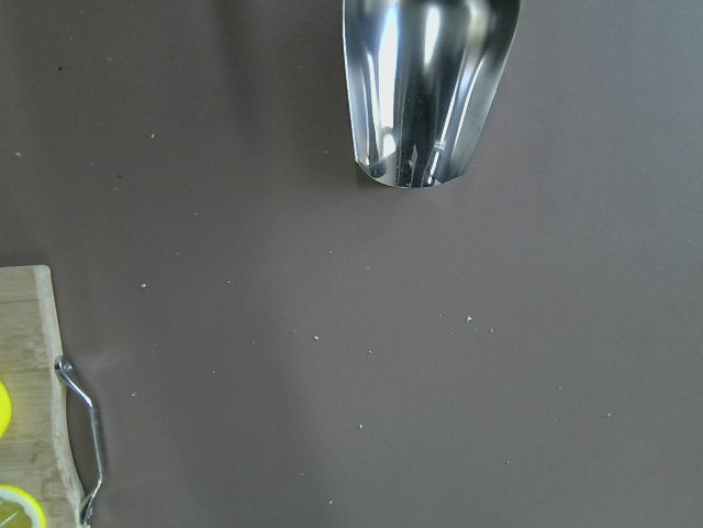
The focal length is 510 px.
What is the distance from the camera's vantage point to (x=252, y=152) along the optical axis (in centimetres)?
32.4

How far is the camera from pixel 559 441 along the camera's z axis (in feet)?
1.16

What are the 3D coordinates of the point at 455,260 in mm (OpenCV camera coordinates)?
(68, -1, 336)

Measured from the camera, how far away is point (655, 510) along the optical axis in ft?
1.19

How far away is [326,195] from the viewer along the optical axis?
0.33 m

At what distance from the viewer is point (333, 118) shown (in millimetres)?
323

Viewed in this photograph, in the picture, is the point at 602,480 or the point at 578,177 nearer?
the point at 578,177

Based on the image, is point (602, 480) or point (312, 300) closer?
point (312, 300)

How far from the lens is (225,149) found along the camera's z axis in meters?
0.32

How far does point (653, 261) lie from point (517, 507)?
19.5cm

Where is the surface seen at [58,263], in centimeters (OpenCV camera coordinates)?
(-19.1, 0.1, 33.0)

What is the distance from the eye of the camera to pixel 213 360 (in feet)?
1.12

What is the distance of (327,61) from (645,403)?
315 mm

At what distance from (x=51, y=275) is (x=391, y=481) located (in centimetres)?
26.8

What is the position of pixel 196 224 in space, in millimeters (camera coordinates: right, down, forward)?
(-102, -24, 329)

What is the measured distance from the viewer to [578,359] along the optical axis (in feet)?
1.14

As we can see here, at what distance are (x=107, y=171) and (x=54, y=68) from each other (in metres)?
0.07

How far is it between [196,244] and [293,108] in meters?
0.11

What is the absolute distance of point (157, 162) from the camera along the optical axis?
0.32 metres

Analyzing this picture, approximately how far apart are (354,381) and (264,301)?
81 millimetres
